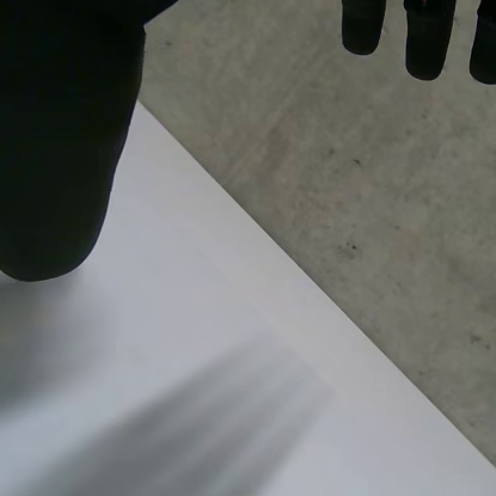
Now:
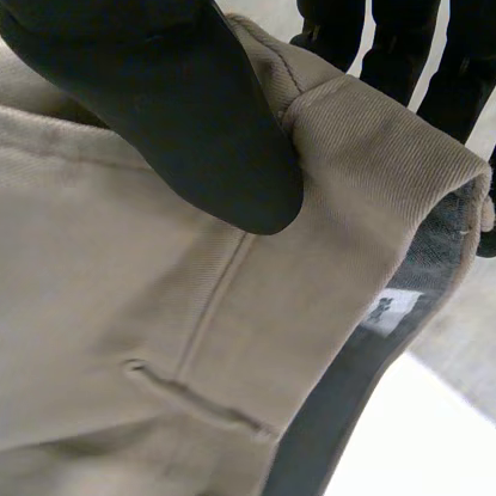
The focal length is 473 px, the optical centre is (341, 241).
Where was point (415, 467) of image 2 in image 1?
[334, 365]
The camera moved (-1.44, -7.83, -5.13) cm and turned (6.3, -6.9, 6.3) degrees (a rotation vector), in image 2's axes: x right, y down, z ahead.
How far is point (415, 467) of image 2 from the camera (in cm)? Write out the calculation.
Match in image 1: (334, 365)
Lens distortion: small
With the camera's turn undone = (334, 365) rotated by (-6.3, 6.9, -6.3) degrees = (409, 420)
Shift in y = 420 - 467 = -47 px
Pixels from centre = 420 - 241 = 179 px
Depth = (focal length × move down - pixels from centre × move ahead) / shift = (473 × (-7.83) - 179 × (-5.13)) / (-47) = (-3703.59 - (-918.27)) / (-47) = -2785.32 / (-47) = 59.3 cm
